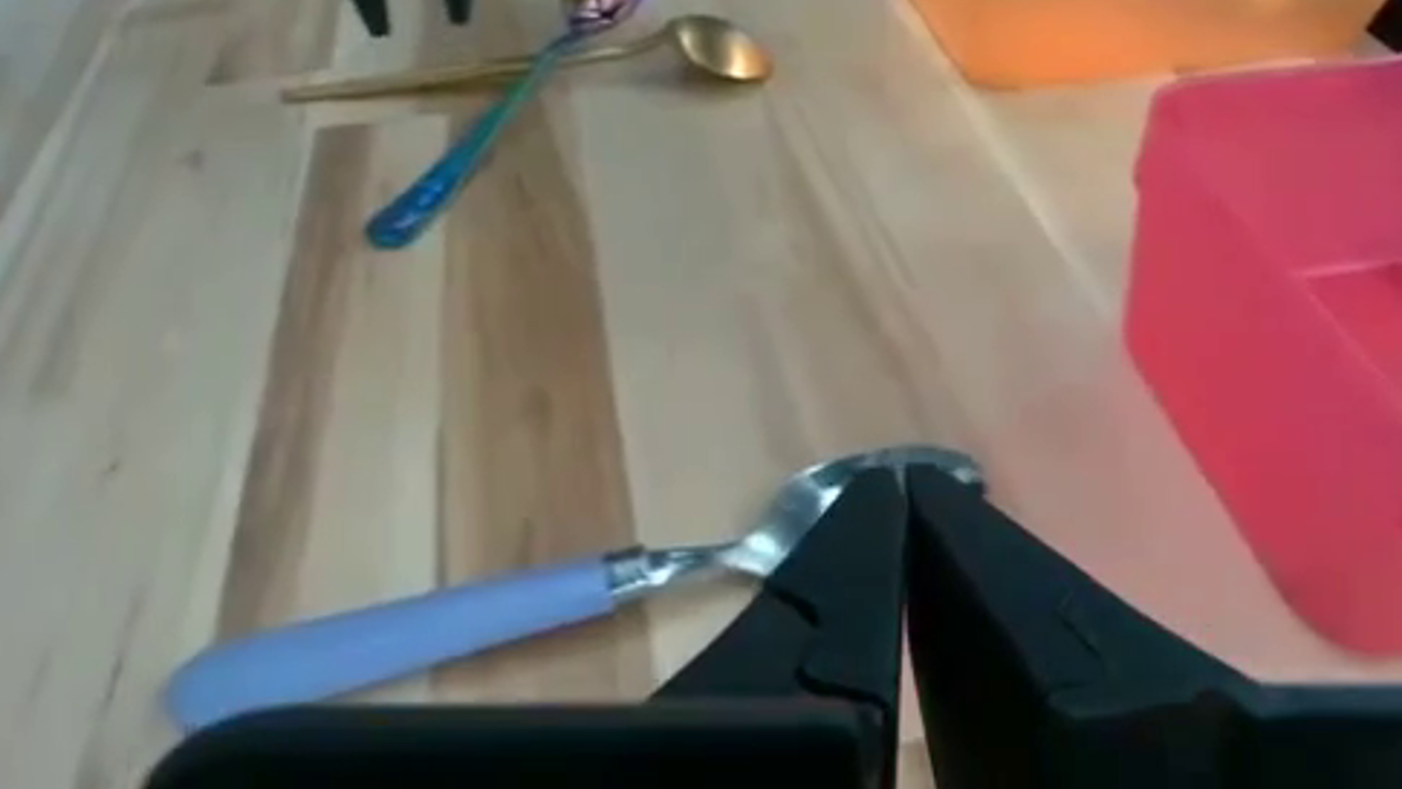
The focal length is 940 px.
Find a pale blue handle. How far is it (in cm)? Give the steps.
Position in the image: (299, 663)
Edges: (169, 694), (608, 591)
Apparent span = √((608 − 169)² + (694 − 591)²) = 451 px
Real span ≈ 8.6 cm
Distance from the camera = focal length × real span ÷ apparent span = 940 × 8.6 ÷ 451 = 17.9 cm
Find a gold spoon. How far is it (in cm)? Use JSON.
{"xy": [712, 41], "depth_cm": 34.8}
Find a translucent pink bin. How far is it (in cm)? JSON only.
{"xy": [1365, 186], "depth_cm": 26.1}
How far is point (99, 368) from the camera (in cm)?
24.5
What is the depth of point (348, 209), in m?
0.293
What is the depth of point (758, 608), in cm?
7.0
